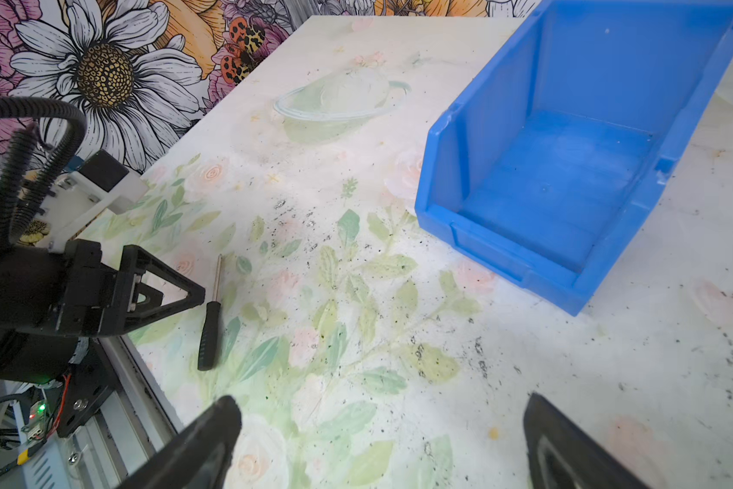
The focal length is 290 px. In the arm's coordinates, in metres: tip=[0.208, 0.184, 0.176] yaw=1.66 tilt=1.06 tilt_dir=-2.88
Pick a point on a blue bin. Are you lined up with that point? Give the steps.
Blue bin: at (558, 141)
Where the gripper would land if lowered vertically: (437, 426)
Gap right in the image ≈ 0.168 m
Gap up in the image ≈ 0.260 m
Image right, in the arm's axes = (cos(yaw), sin(yaw)) = (cos(1.66), sin(1.66)) = (-0.089, 0.996)
Image up, in the arm's axes = (-sin(yaw), cos(yaw)) = (-0.996, -0.089)
Move = gap right × image right + gap up × image up = 0.168 × (-0.089, 0.996) + 0.260 × (-0.996, -0.089) = (-0.274, 0.144) m
Goal = tip + move = (0.208, 0.184) + (-0.274, 0.144) = (-0.066, 0.328) m
Length of the move = √((-0.274)² + 0.144²) = 0.310 m
Lined up (within 0.02 m)? 0.310 ≥ 0.02, so no
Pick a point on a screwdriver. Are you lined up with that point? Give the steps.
Screwdriver: at (208, 347)
Where the gripper would land if lowered vertically: (437, 426)
Gap right in the image ≈ -0.238 m
Gap up in the image ≈ 0.073 m
Image right, in the arm's axes = (cos(yaw), sin(yaw)) = (cos(1.66), sin(1.66)) = (-0.089, 0.996)
Image up, in the arm's axes = (-sin(yaw), cos(yaw)) = (-0.996, -0.089)
Move = gap right × image right + gap up × image up = -0.238 × (-0.089, 0.996) + 0.073 × (-0.996, -0.089) = (-0.052, -0.244) m
Goal = tip + move = (0.208, 0.184) + (-0.052, -0.244) = (0.156, -0.060) m
Length of the move = √((-0.052)² + (-0.244)²) = 0.249 m
Lined up (within 0.02 m)? 0.249 ≥ 0.02, so no
